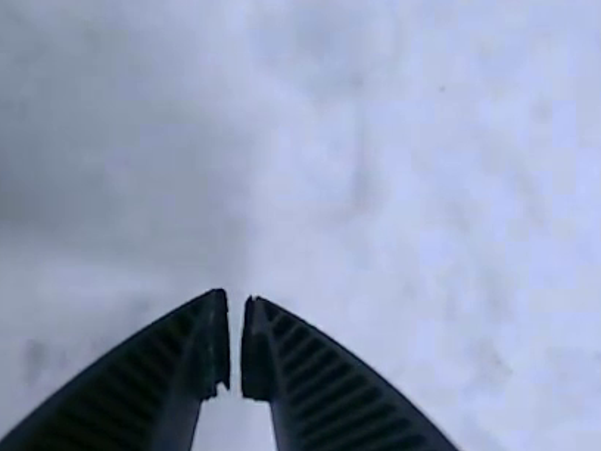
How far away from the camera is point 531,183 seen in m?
0.130

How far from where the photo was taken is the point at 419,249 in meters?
0.136

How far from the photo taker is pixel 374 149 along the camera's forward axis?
12.6cm

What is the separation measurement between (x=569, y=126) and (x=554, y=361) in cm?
5.3

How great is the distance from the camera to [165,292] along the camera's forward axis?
0.138 meters

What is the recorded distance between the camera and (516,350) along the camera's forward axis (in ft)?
0.483

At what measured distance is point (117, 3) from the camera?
0.366 feet

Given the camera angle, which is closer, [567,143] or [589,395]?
[567,143]

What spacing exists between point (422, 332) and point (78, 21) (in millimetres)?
92

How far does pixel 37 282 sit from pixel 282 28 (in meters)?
0.073

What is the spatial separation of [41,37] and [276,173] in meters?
0.049

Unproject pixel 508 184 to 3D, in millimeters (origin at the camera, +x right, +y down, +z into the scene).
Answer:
(39, -8, 130)

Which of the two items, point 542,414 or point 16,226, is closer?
point 16,226

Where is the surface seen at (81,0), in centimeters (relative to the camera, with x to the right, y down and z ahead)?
(-3.7, -3.9, 11.1)

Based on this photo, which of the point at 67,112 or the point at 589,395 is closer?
the point at 67,112

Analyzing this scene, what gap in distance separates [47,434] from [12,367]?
64 millimetres

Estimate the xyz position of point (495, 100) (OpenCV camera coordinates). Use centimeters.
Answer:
(3.4, -2.2, 12.2)

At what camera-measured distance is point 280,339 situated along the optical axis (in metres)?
0.115

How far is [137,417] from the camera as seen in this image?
9.6 centimetres

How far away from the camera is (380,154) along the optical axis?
0.126 meters

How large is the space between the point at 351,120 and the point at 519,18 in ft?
0.105
